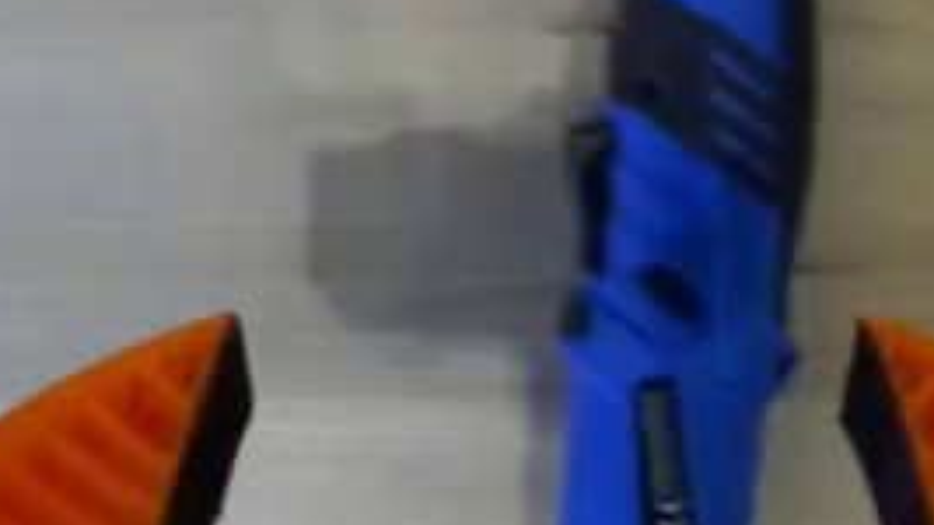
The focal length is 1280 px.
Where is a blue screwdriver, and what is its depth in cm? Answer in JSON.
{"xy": [690, 155], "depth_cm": 27.3}
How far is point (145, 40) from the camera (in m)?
0.302
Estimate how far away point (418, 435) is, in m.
0.329
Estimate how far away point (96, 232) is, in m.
0.314
